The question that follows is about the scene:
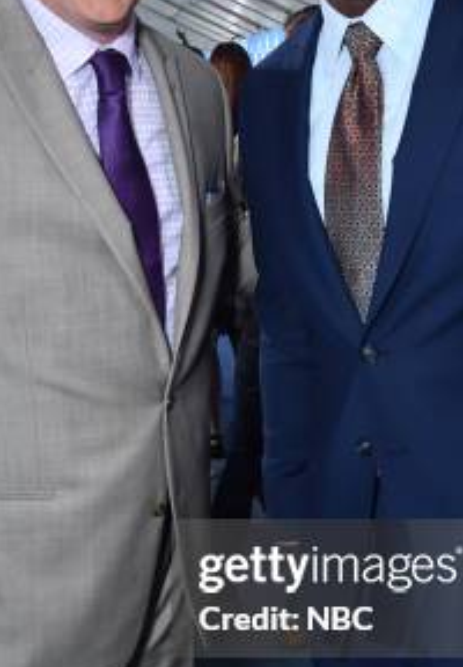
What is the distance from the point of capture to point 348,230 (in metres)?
1.43

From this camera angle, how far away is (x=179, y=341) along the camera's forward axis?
4.96 ft

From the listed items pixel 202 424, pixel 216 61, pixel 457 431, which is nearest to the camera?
pixel 457 431

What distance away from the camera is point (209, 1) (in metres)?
28.4

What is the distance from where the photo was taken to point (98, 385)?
1.44 m

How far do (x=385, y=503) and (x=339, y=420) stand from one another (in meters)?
0.13

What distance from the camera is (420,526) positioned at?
4.67 feet

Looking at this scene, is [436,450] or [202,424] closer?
[436,450]

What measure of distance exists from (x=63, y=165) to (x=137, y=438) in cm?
39

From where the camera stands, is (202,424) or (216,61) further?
(216,61)

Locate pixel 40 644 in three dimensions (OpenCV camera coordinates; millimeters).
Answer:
(-264, 432, 1470)

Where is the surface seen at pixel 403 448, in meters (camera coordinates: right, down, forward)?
(0.23, 0.15, 1.41)

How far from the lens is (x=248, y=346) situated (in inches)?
139

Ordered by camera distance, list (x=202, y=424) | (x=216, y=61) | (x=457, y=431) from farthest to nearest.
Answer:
(x=216, y=61) → (x=202, y=424) → (x=457, y=431)

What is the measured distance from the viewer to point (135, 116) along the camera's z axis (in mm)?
1589

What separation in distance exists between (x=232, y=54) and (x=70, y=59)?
377 centimetres

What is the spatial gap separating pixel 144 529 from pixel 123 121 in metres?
0.58

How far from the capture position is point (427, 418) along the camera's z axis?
4.55 ft

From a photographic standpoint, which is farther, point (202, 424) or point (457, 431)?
point (202, 424)

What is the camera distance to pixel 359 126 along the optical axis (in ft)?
4.72

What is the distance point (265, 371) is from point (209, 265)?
0.19 metres

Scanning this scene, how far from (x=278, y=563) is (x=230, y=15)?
29072 millimetres

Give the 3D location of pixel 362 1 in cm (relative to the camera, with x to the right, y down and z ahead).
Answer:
(18, -45, 145)
